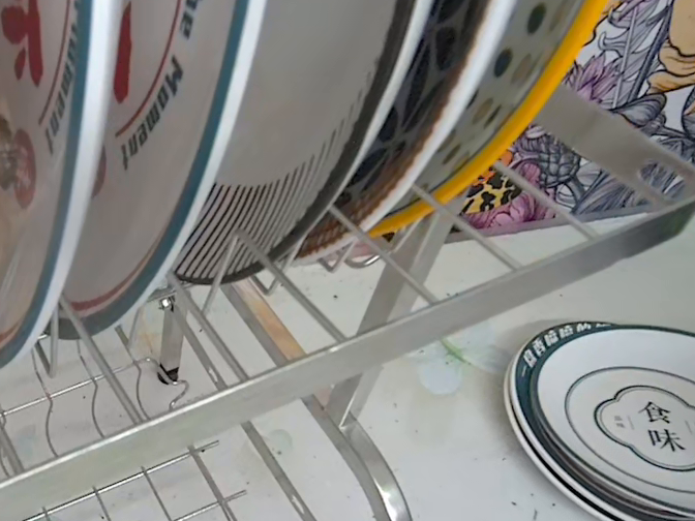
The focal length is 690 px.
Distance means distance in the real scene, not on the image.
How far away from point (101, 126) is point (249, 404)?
0.181ft

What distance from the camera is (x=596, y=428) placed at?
58.2 cm

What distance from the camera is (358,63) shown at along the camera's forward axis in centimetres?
14.6

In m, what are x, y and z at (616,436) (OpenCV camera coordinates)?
(0.180, 0.123, 0.583)

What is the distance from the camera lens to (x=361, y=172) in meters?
0.173

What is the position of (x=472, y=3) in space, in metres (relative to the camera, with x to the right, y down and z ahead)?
(0.019, -0.042, 0.147)

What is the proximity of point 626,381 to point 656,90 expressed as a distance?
27.5cm

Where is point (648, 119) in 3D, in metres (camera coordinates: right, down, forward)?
(0.255, -0.113, 0.804)

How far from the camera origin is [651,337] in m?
0.658

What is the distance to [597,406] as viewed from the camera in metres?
0.599

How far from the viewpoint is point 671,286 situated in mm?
770

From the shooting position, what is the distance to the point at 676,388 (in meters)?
0.635

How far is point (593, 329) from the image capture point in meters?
0.652

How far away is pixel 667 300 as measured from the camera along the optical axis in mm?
755
